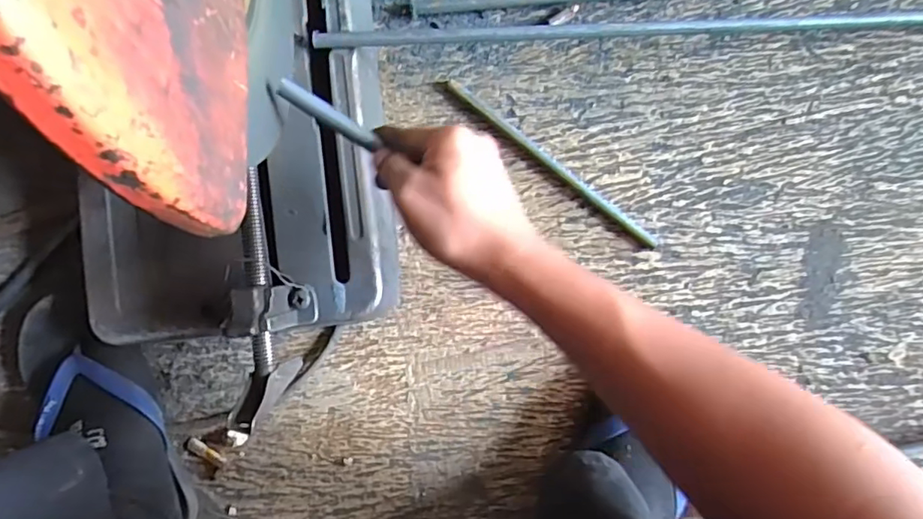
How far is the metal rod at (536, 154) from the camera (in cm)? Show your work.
Edge pixels: (445, 80), (656, 246)
Physical size: about 25.5 cm
Size in the image = sqrt((656 - 445)^2 + (246 - 80)^2) = 268 px
Focal length: about 550 px
Distance from the camera = focal length * physical size / size in the image = 550 * 25.5 / 268 = 52.3 cm
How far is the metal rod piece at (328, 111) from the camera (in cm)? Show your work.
Edge pixels: (278, 84), (379, 149)
Physical size: about 7.5 cm
Size in the image = sqrt((379 - 278)^2 + (149 - 84)^2) = 120 px
Distance from the camera = focal length * physical size / size in the image = 550 * 7.5 / 120 = 34.4 cm
